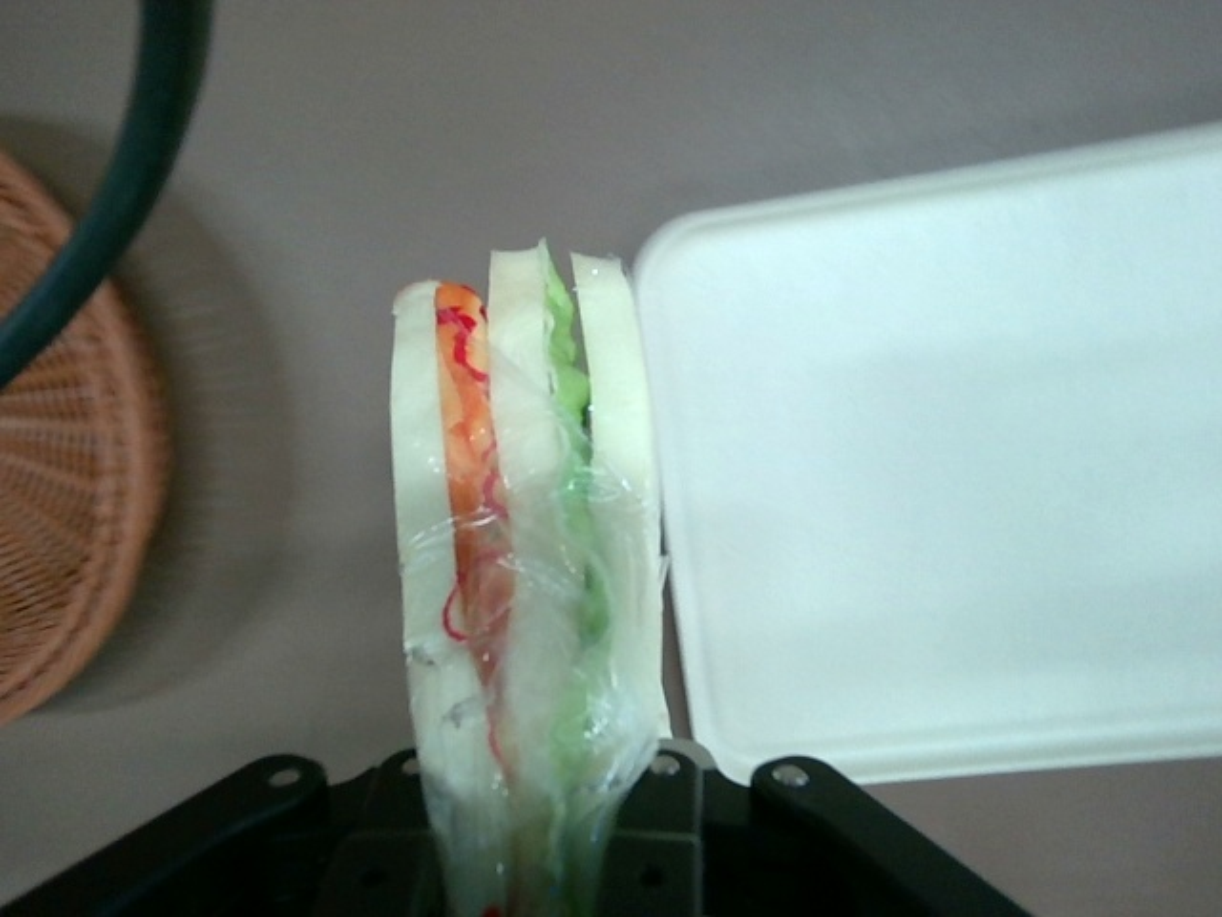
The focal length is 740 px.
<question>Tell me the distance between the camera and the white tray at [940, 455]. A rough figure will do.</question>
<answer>approximately 327 mm</answer>
